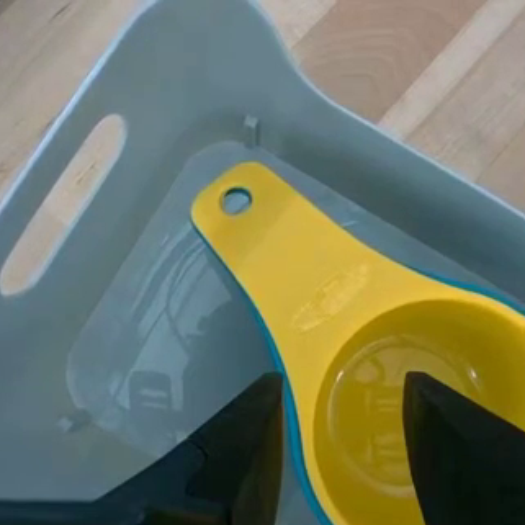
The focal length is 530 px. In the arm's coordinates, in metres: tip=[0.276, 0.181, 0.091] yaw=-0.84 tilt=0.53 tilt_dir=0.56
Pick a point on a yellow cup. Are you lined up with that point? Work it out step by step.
Yellow cup: pixel (373, 406)
Going straight down, the gripper lands at: (316, 392)
Gap right in the image: about 0.024 m
Gap up in the image: about -0.005 m
Image right, in the arm's axes = (cos(yaw), sin(yaw)) = (cos(-0.84), sin(-0.84)) = (0.667, -0.745)
Image up, in the arm's axes = (-sin(yaw), cos(yaw)) = (0.745, 0.667)
Move = gap right * image right + gap up * image up = 0.024 * (0.667, -0.745) + (-0.005) * (0.745, 0.667) = (0.012, -0.021) m
Goal = tip + move = (0.276, 0.181) + (0.012, -0.021) = (0.288, 0.160) m
Distance to move = sqrt(0.012^2 + (-0.021)^2) = 0.024 m
Lined up (within 0.02 m)? 0.024 >= 0.02, so no
